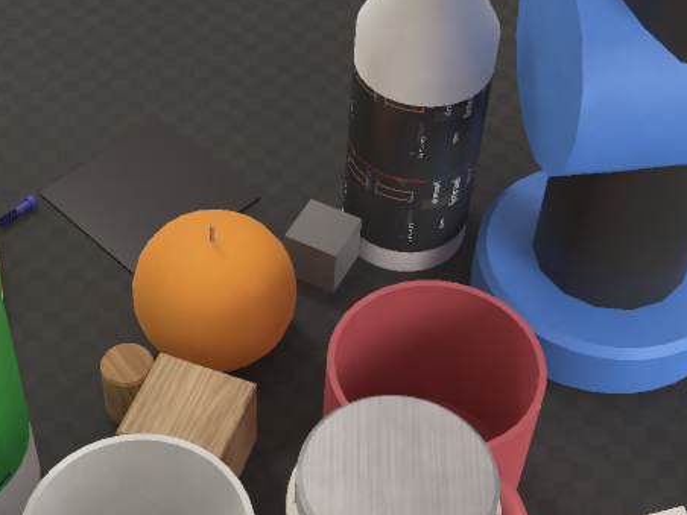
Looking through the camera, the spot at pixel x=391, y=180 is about 67.4cm away.
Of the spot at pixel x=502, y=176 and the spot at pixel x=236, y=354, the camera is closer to the spot at pixel x=236, y=354.
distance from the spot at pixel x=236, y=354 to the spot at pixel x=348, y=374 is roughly 5.4cm
